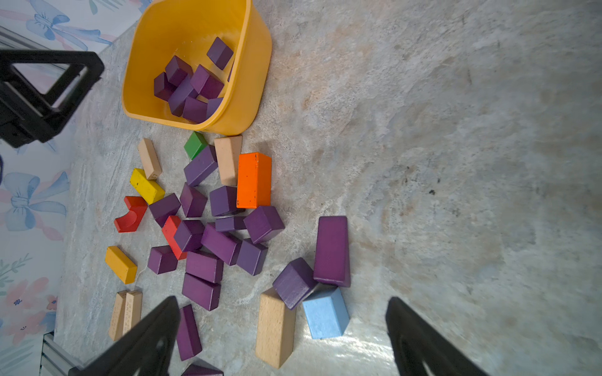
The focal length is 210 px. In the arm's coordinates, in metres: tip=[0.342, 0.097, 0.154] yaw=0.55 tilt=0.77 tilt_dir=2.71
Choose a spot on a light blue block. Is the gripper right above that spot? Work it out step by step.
Light blue block: pixel (325, 314)
Going straight down, the gripper lands at: (354, 260)
Gap right in the image: about -0.024 m
Gap up in the image: about -0.044 m
Image right, in the arm's axes = (cos(yaw), sin(yaw)) = (cos(0.55), sin(0.55)) = (0.853, 0.523)
Image up, in the arm's axes = (-sin(yaw), cos(yaw)) = (-0.523, 0.853)
Move = gap right * image right + gap up * image up = -0.024 * (0.853, 0.523) + (-0.044) * (-0.523, 0.853) = (0.003, -0.050) m
New position = tip + move = (0.342, 0.097) + (0.003, -0.050) = (0.345, 0.047) m
Distance to move = sqrt(0.003^2 + (-0.050)^2) = 0.050 m
Lined up (within 0.02 m)? 0.050 >= 0.02, so no
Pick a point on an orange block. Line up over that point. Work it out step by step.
Orange block: pixel (254, 180)
Going straight down, the gripper lands at: (354, 260)
Gap right in the image: about -0.106 m
Gap up in the image: about 0.083 m
Image right, in the arm's axes = (cos(yaw), sin(yaw)) = (cos(0.55), sin(0.55)) = (0.853, 0.523)
Image up, in the arm's axes = (-sin(yaw), cos(yaw)) = (-0.523, 0.853)
Move = gap right * image right + gap up * image up = -0.106 * (0.853, 0.523) + 0.083 * (-0.523, 0.853) = (-0.134, 0.015) m
New position = tip + move = (0.342, 0.097) + (-0.134, 0.015) = (0.208, 0.112) m
Distance to move = sqrt((-0.134)^2 + 0.015^2) = 0.135 m
Lined up before moving (within 0.02 m)? 0.135 >= 0.02, so no
